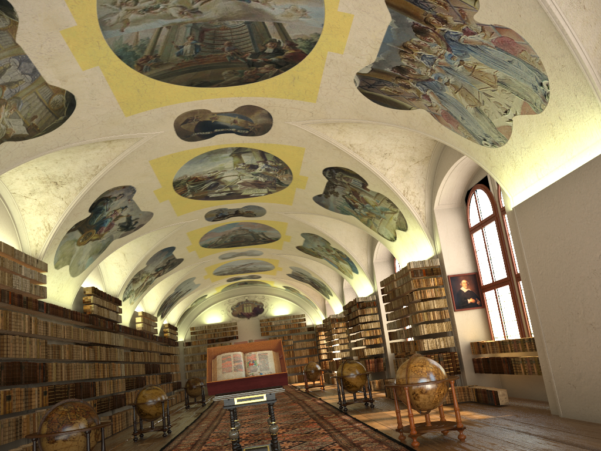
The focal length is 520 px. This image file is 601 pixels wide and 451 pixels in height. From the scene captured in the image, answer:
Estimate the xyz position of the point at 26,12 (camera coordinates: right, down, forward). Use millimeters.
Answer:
(-4017, -3274, 7634)

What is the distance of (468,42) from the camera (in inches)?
332

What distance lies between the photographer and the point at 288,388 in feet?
100

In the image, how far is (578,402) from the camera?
886cm

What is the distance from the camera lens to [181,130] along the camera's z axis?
12.9m

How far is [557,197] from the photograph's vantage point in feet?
29.2

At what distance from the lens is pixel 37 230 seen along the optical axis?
536 inches

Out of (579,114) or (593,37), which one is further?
(579,114)

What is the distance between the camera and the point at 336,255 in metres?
23.8

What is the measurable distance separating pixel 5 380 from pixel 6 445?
7.19ft

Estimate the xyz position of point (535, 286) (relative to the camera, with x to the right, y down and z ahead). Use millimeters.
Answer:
(4440, 962, 9829)

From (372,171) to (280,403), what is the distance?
10.8m

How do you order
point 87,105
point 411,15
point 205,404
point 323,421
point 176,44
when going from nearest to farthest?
point 411,15, point 176,44, point 87,105, point 323,421, point 205,404

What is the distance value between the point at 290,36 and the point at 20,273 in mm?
8053

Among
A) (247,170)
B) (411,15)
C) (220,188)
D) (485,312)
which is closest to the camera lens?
(411,15)

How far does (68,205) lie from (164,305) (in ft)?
57.6

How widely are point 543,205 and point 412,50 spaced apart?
11.9 feet

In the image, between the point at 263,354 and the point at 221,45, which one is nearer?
the point at 263,354

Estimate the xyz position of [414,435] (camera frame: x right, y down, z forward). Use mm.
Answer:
(1814, 3186, 8313)

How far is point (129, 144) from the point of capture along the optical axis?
41.6 feet

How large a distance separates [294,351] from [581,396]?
1185 inches

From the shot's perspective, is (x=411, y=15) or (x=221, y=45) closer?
(x=411, y=15)

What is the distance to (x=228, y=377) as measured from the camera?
26.3ft
